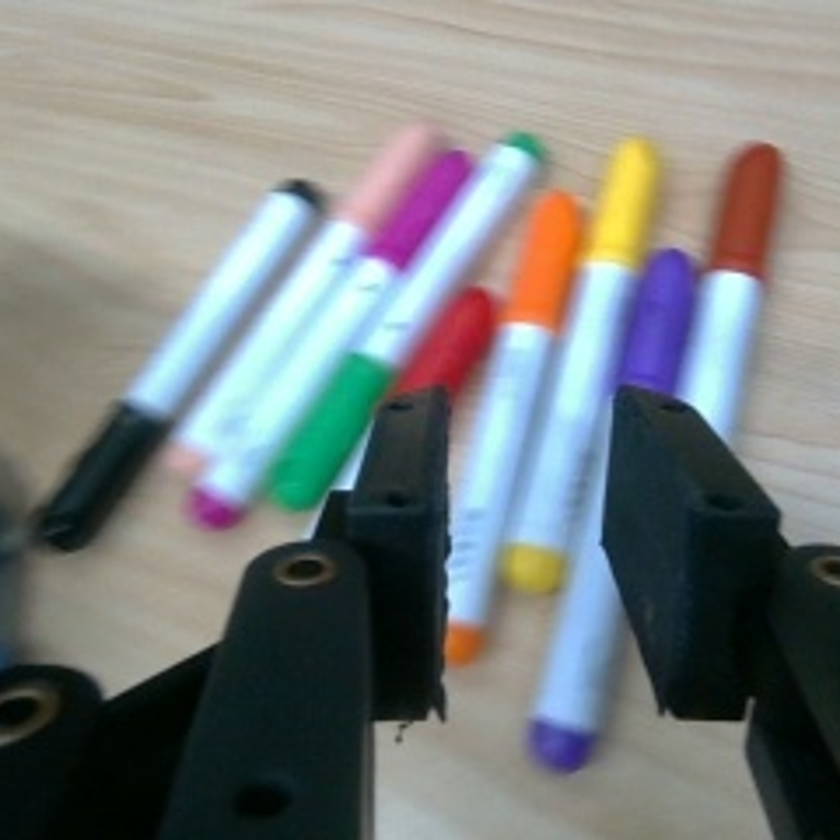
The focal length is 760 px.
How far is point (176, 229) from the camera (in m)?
0.26
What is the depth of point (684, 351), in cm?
19.6
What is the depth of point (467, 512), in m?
0.19
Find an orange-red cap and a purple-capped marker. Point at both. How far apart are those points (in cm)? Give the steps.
Orange-red cap: pixel (750, 194), depth ≈ 20.6 cm
Purple-capped marker: pixel (225, 488), depth ≈ 20.5 cm
Offset across the image ≈ 16.3 cm
Depth offset = 20.6 - 20.5 = 0.1 cm
Total distance = √(offset across the image² + depth offset²) = √(16.3² + 0.1²) = 16.3 cm
